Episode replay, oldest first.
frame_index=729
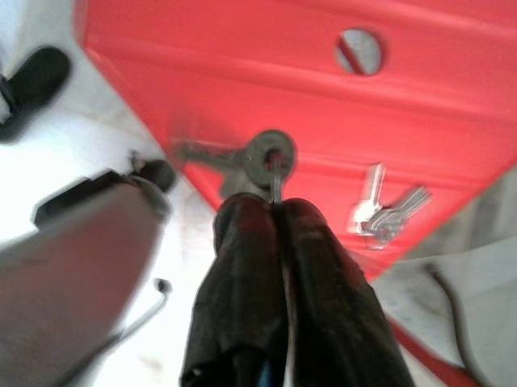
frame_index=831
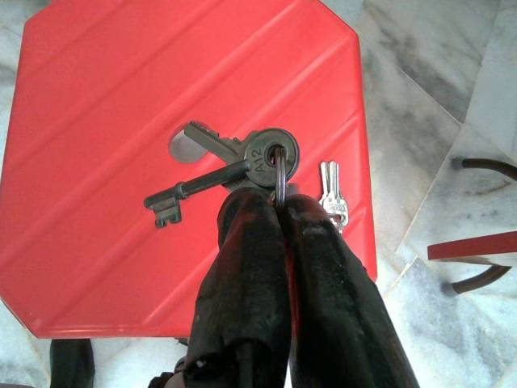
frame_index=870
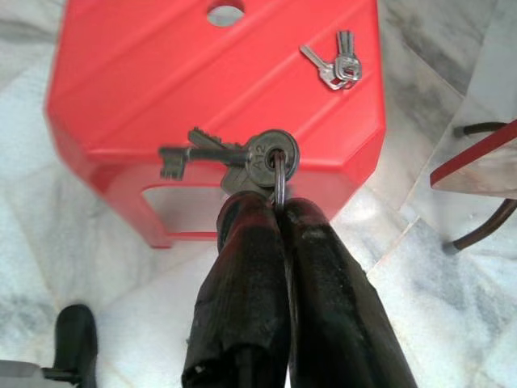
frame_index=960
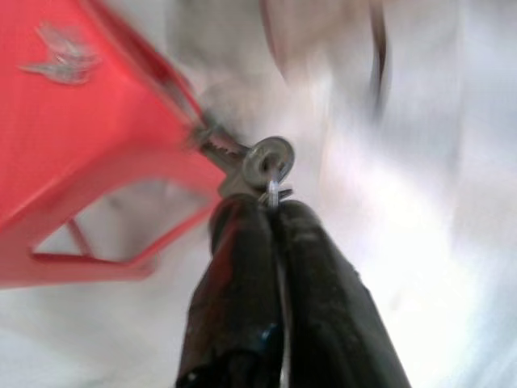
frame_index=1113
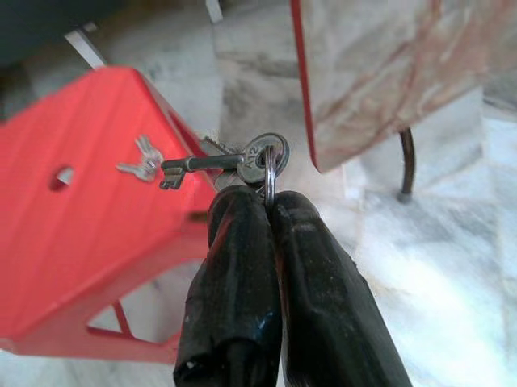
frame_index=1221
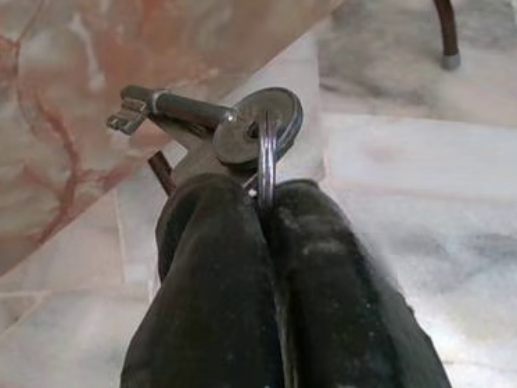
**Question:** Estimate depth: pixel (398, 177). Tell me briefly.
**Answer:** Roughly 82.6cm.

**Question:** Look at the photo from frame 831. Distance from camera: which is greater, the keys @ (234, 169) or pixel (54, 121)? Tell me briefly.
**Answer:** The farther one is pixel (54, 121).

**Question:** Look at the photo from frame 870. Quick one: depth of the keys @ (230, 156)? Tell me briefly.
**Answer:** Its depth is about 11.4cm.

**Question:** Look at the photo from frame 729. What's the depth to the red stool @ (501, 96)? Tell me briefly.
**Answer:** Its depth is about 22.7cm.

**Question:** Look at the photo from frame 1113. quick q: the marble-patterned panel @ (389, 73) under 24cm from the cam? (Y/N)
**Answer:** N

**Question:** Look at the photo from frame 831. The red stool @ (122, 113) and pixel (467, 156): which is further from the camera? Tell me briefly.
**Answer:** Pixel (467, 156).

